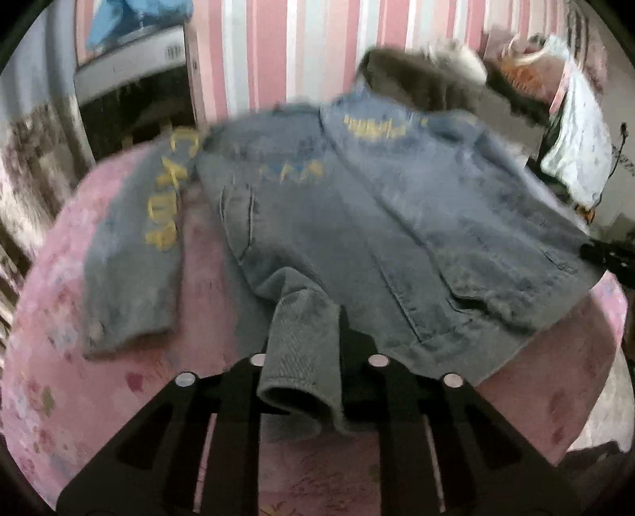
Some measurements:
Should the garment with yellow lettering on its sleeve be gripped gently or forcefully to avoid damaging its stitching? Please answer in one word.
Gently
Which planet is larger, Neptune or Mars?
Neptune is larger than Mars.
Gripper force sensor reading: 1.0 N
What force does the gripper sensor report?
1.0 N
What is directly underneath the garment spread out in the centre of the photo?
A pink floral cloth
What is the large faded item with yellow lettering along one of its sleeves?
A denim jacket
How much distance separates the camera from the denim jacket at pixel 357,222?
About 22.9 centimetres
